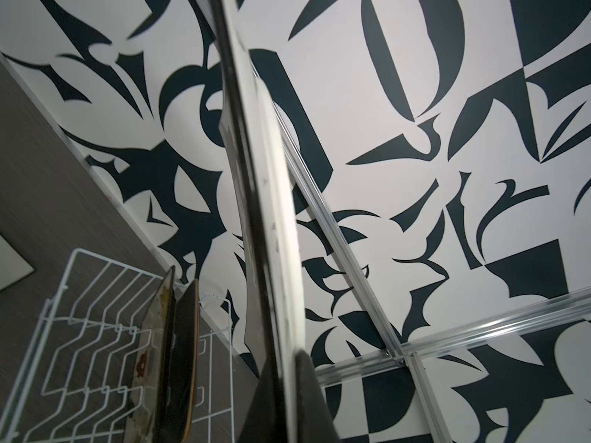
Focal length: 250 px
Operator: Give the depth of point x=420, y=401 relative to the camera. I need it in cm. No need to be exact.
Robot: ~55cm
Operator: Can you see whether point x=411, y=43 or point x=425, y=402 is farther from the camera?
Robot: point x=425, y=402
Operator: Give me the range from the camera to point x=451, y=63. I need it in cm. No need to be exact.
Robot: ~42cm
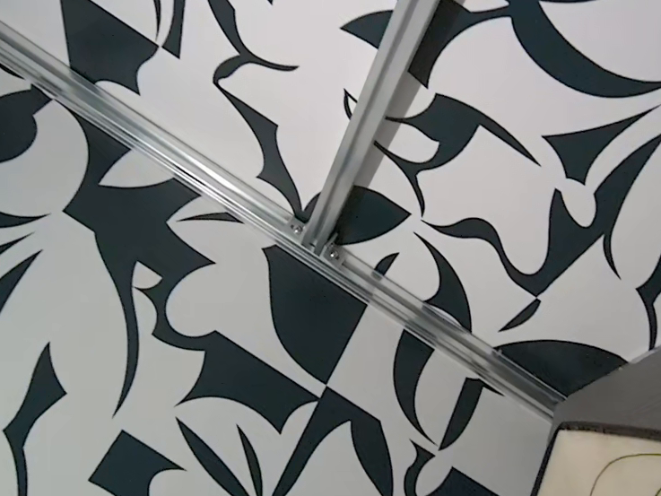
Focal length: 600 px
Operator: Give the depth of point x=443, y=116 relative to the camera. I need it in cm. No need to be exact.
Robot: ~61cm
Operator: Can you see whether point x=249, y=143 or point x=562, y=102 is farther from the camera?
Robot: point x=249, y=143
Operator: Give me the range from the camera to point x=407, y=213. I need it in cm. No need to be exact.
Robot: ~73cm
